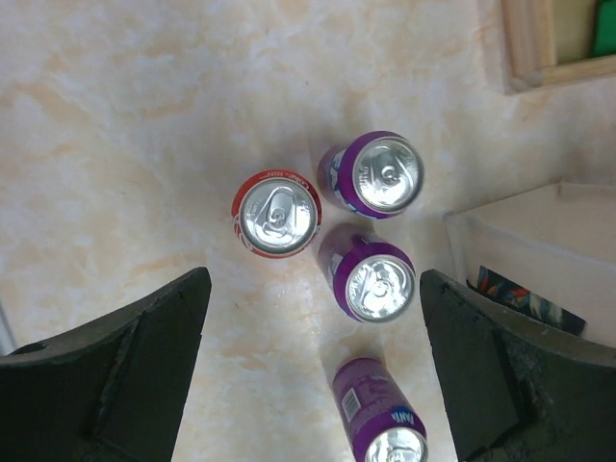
Checking: how far is the purple Fanta can at (372, 177) from my camera right now?
Approximately 264 millimetres

How broad is the Coke can at (276, 204)?
Approximately 61 millimetres

If I'm looking through this camera, how far away is the Coke can at (276, 204)?
Approximately 256 millimetres

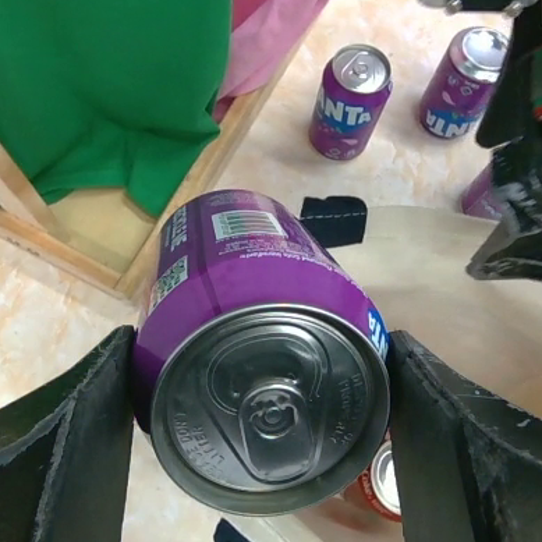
Checking: how far is the purple beverage can at (357, 78) from my camera right now?
Approximately 484 millimetres

How broad is the purple beverage can at (357, 78)?
Approximately 59 millimetres

If I'm looking through this camera, how far away is the purple Fanta can at (456, 99)?
Approximately 531 millimetres

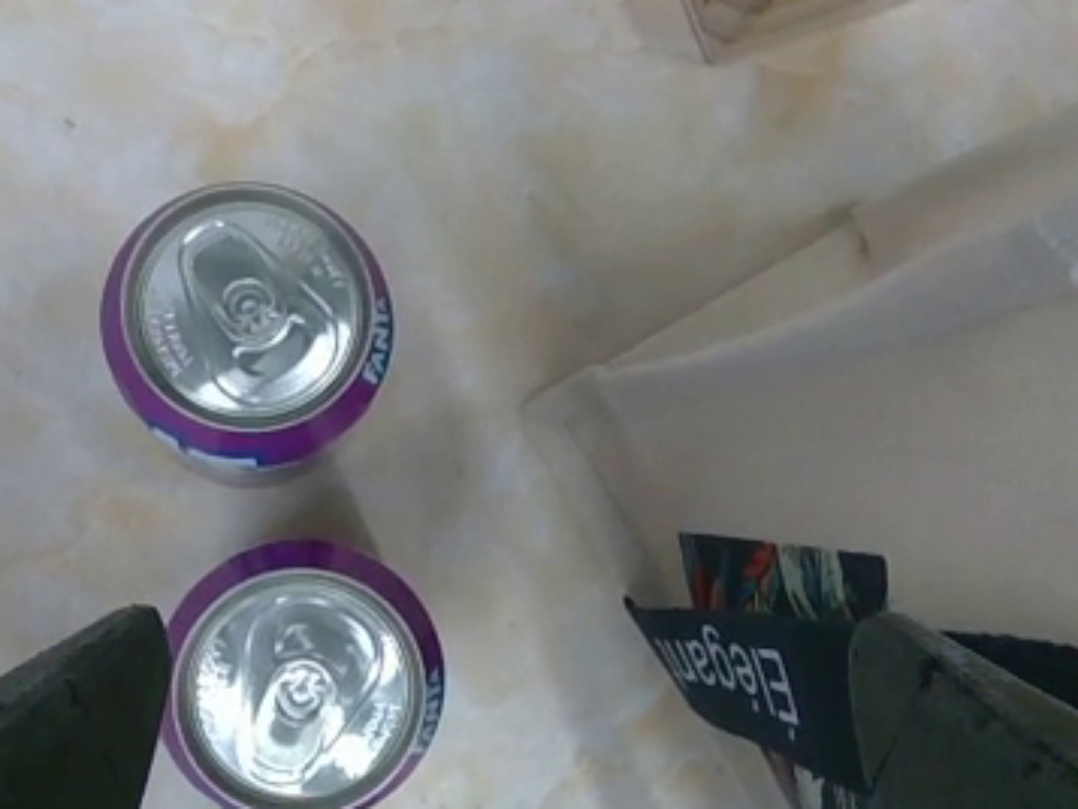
Checking: how far is the purple beverage can at (249, 303) from my camera right now?
Approximately 254 millimetres

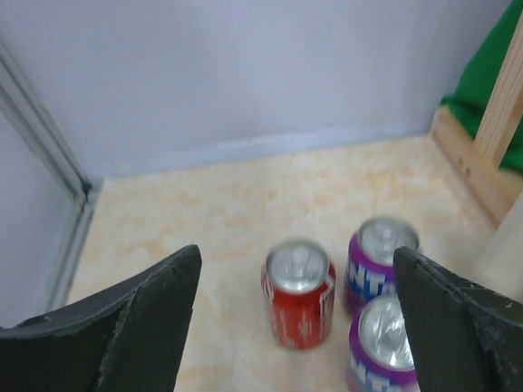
Checking: how far is the Coke can at (299, 273) from my camera right now?
Approximately 289 millimetres

